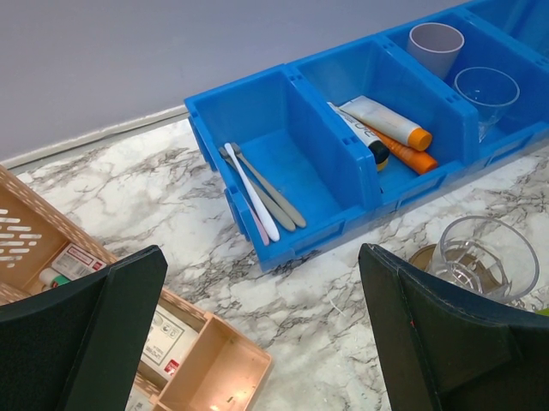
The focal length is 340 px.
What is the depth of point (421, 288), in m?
0.093
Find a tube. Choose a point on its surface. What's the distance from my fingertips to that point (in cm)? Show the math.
Where the fingertips would meet: pixel (261, 251), depth: about 14.9 cm
Tube: pixel (366, 110), depth: about 53.4 cm
Forward = object depth - fingertip depth = 53.4 - 14.9 = 38.5 cm
Right of the fingertips: about 14.9 cm
Down from the fingertips: about -17.7 cm
Total distance = sqrt(forward^2 + right^2 + down^2) = sqrt(38.5^2 + 14.9^2 + (-17.7)^2) = 44.9 cm
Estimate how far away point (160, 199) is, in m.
0.499
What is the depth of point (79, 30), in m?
0.463
